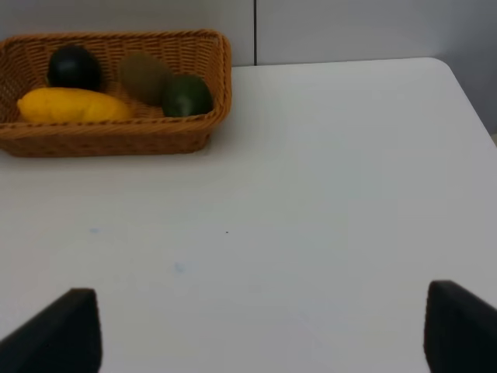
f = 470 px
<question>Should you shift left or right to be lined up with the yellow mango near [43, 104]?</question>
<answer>Left!</answer>
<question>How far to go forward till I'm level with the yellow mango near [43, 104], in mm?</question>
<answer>Looks like 386 millimetres.</answer>
